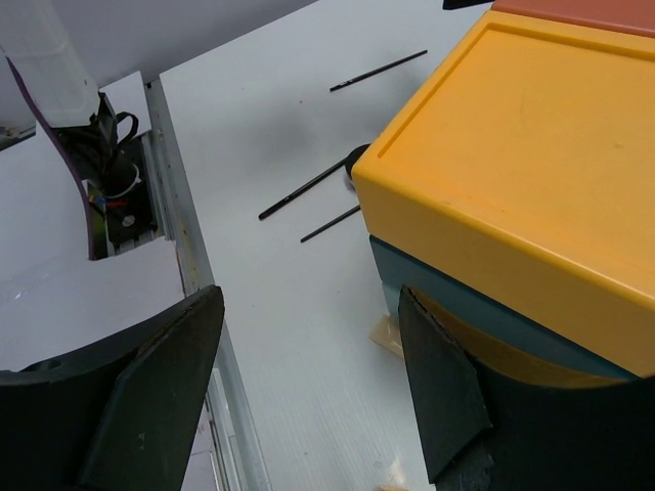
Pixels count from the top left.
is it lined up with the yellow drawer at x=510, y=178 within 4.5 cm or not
no
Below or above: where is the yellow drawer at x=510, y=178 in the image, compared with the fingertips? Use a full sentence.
In the image, the yellow drawer at x=510, y=178 is above the fingertips.
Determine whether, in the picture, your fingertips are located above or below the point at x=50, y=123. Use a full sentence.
In the picture, the fingertips are below the point at x=50, y=123.
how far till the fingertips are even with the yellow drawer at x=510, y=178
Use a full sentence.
The approach-axis offset between the TCP and the yellow drawer at x=510, y=178 is 7.9 cm.
